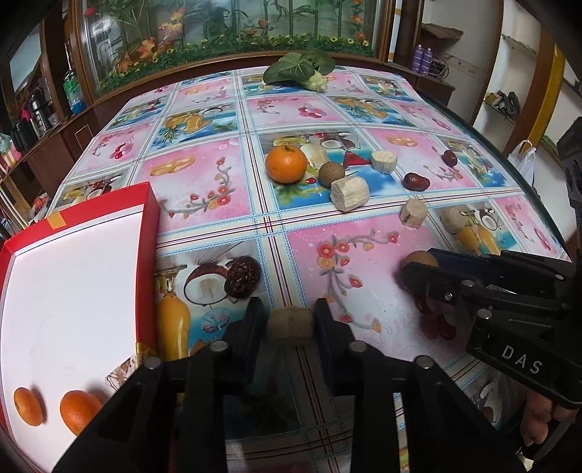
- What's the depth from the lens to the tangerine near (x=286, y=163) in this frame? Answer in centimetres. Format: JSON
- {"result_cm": 17.1}
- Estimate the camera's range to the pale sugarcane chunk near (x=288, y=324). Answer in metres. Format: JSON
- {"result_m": 0.108}
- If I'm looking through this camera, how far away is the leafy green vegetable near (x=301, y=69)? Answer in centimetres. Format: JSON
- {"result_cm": 32.2}
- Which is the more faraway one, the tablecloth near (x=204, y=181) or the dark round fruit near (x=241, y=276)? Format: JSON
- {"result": "tablecloth"}
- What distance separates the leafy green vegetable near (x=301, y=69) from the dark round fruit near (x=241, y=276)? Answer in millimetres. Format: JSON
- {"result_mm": 402}
